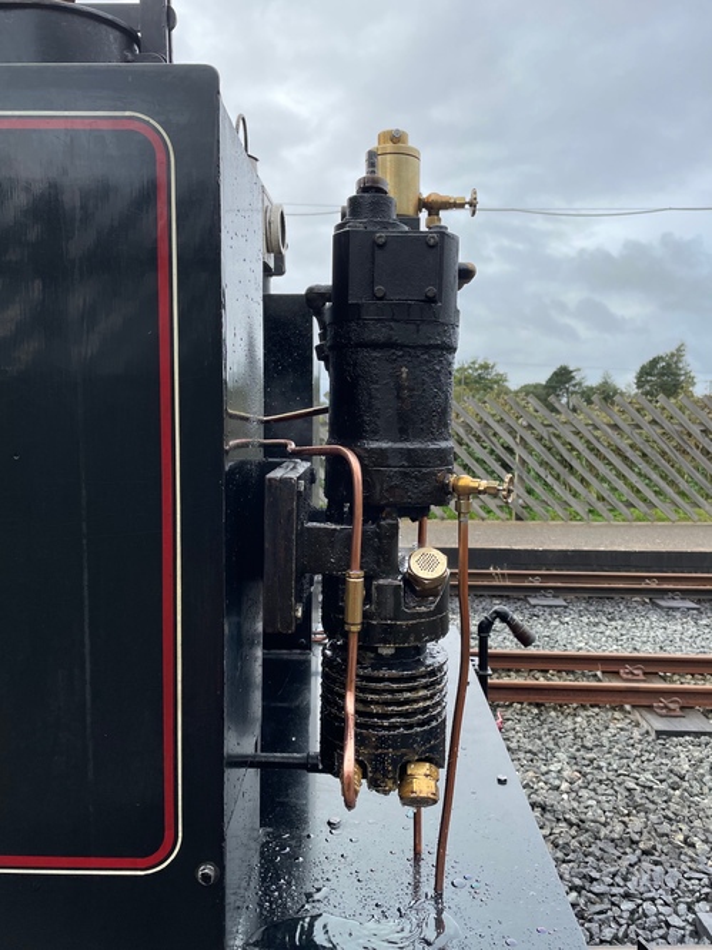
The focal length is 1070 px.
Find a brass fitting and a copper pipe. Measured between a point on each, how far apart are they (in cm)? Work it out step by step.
Brass fitting: at (400, 170), depth: about 151.7 cm
Copper pipe: at (458, 701), depth: about 145.2 cm
Offset in the image plane: about 74.5 cm
Depth offset = 151.7 - 145.2 = 6.5 cm
Straight-line distance = sqrt(offset in the image plane^2 + depth offset^2) = sqrt(74.5^2 + 6.5^2) = 74.8 cm
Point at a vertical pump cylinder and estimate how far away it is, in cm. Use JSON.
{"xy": [393, 354], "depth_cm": 138.1}
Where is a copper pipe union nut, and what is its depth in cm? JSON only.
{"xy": [354, 601], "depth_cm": 134.8}
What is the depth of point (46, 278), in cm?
123.7
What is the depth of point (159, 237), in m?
1.231
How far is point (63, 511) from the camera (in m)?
1.255
